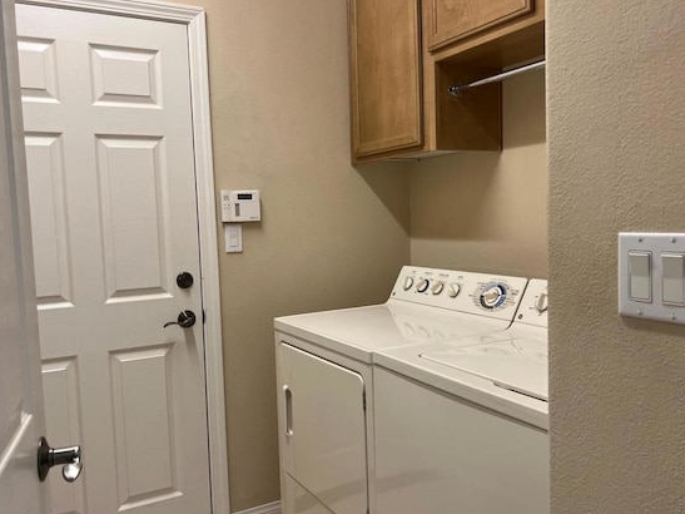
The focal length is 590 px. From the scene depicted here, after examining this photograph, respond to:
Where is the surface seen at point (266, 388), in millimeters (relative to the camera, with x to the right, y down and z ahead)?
(-320, 547, 2477)

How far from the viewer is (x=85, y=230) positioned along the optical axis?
211cm

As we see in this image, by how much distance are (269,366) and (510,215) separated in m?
1.15

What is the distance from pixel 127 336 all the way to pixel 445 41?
1543mm

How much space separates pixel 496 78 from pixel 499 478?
126 cm

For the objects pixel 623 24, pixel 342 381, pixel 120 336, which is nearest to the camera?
pixel 623 24

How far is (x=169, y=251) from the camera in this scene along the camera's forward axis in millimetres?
2259

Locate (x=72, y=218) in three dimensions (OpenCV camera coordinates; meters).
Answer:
(-0.96, -0.14, 2.09)

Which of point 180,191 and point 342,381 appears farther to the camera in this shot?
point 180,191

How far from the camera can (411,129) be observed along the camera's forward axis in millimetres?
2185

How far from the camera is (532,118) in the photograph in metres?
2.10

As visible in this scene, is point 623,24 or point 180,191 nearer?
point 623,24

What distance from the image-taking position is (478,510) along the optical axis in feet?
4.20

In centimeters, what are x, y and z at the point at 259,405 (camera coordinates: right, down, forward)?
(-34, 62, 246)

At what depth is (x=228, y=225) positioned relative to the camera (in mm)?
2351

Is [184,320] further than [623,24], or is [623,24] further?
[184,320]

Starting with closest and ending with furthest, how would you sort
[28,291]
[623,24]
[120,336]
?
[623,24] → [28,291] → [120,336]

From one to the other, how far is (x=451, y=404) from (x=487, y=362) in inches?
6.8

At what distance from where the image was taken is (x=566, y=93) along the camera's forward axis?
82 centimetres

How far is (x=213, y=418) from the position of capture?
7.75ft

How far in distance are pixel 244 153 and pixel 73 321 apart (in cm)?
90

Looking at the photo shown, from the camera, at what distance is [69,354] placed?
2109mm

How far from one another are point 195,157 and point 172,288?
0.51 metres
